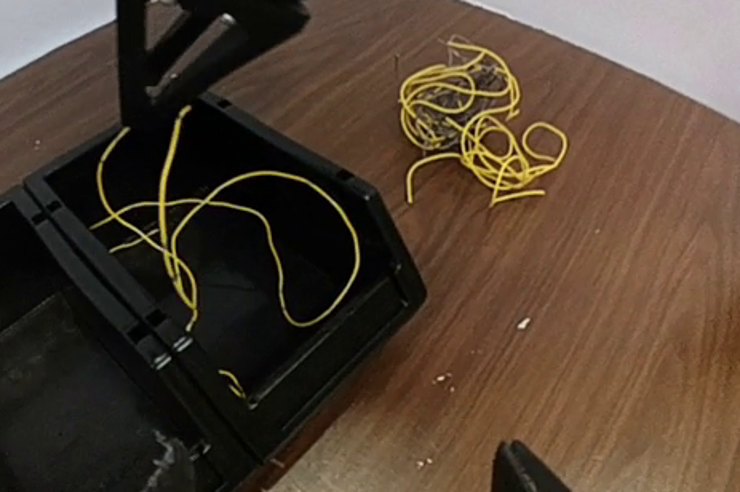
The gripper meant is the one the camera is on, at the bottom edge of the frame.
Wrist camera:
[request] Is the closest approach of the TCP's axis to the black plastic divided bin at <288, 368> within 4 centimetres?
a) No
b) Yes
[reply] a
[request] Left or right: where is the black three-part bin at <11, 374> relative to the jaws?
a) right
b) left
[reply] b
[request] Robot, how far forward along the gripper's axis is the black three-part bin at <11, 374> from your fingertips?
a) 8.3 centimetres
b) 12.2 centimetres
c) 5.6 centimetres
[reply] b
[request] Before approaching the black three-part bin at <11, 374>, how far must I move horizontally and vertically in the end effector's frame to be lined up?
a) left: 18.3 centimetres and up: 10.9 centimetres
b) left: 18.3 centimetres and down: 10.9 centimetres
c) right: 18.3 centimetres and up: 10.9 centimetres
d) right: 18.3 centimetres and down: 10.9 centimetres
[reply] b
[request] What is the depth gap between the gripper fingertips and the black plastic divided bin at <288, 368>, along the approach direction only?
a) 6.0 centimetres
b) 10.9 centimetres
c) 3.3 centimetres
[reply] b
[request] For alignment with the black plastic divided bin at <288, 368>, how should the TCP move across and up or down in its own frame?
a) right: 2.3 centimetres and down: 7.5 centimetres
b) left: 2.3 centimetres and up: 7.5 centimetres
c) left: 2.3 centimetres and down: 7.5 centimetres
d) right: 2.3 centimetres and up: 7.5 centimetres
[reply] c
